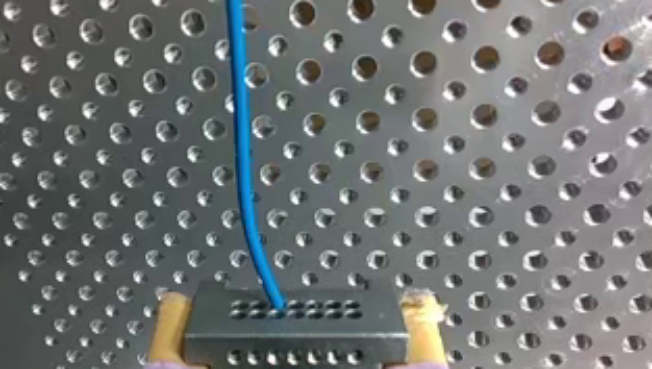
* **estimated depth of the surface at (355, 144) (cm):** 23.8
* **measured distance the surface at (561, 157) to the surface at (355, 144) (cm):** 7.3
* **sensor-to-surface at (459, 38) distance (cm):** 21.7
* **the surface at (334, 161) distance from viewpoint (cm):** 24.2
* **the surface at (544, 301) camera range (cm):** 25.6
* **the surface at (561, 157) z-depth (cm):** 22.8
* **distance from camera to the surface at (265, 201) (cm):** 25.4
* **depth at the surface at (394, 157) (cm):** 23.8
